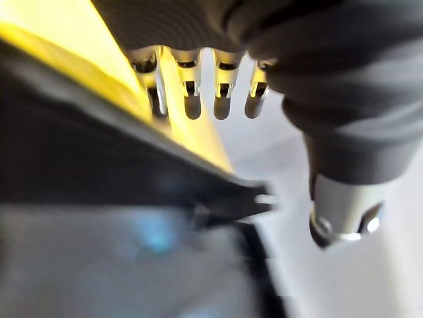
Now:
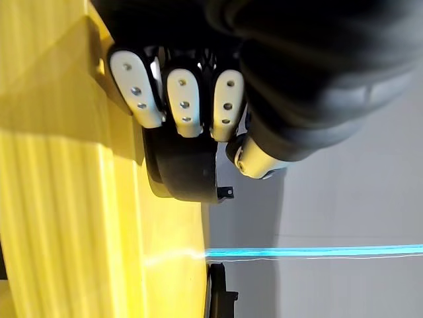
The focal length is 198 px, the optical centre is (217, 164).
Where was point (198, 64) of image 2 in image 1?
moved
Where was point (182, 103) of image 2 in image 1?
moved
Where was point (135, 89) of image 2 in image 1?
moved
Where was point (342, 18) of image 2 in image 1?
on the gripper
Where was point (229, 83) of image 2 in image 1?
moved
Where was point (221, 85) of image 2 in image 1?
moved
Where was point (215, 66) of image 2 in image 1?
moved
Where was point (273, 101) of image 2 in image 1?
on the gripper
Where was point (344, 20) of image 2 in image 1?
on the gripper
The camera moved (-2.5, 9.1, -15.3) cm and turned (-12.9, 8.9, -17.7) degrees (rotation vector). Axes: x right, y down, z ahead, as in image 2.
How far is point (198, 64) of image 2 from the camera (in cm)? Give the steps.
Match in image 1: it moved, so can't triangulate
Estimated depth ~ 7.7 cm
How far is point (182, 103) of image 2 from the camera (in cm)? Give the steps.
Match in image 1: it moved, so can't triangulate
Estimated depth ~ 8.8 cm
